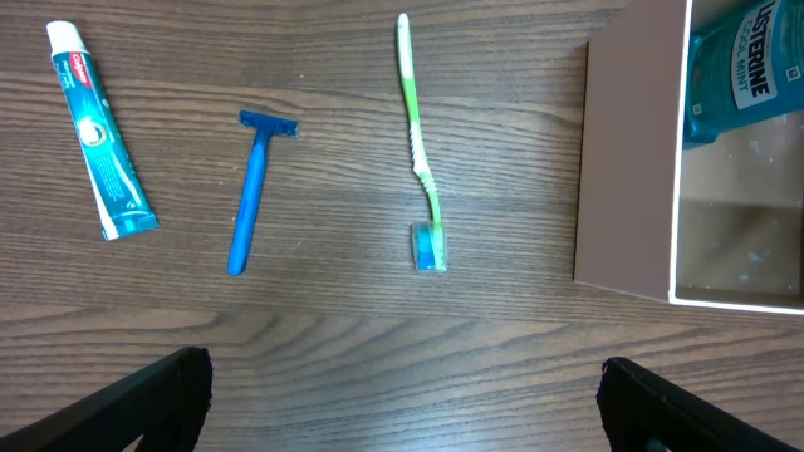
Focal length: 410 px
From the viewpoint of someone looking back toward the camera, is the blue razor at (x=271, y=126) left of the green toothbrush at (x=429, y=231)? no
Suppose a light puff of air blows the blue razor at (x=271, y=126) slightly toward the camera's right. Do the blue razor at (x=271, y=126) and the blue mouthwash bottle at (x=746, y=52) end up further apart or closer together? closer together
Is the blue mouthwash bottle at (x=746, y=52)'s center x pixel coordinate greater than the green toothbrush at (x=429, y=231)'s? yes
